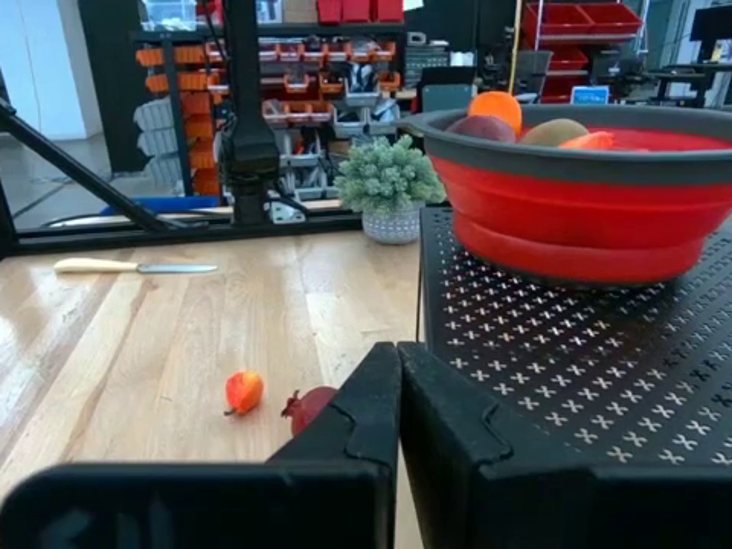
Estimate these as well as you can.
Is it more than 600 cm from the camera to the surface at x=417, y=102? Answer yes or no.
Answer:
No
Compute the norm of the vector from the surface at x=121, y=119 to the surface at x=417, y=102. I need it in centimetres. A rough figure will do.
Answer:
About 319 cm, straight-line.
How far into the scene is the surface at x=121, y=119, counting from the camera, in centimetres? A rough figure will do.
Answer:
Roughly 431 cm.
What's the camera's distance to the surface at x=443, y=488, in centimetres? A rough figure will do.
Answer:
The surface at x=443, y=488 sits about 7 cm away.
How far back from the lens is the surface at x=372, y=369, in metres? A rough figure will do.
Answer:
Estimated at 0.09 m.
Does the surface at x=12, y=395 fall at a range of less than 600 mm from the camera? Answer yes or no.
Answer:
Yes
